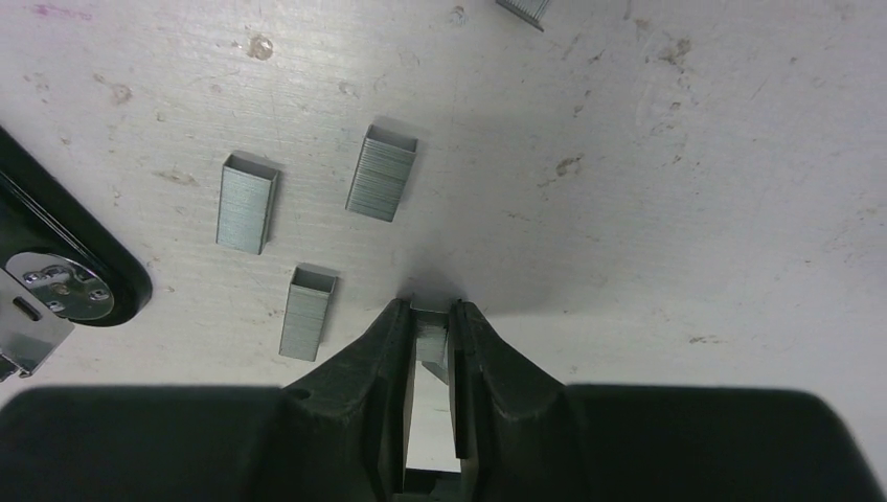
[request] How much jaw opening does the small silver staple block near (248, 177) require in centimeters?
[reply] 1.3 cm
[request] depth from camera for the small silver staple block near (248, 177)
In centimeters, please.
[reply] I'd say 11.3 cm.
